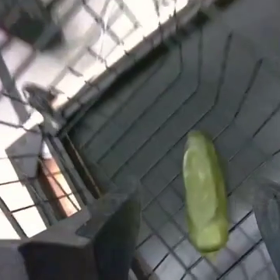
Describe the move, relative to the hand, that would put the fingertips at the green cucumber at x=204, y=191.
The fingertips need to go 19 mm right, 75 mm down and 122 mm forward.
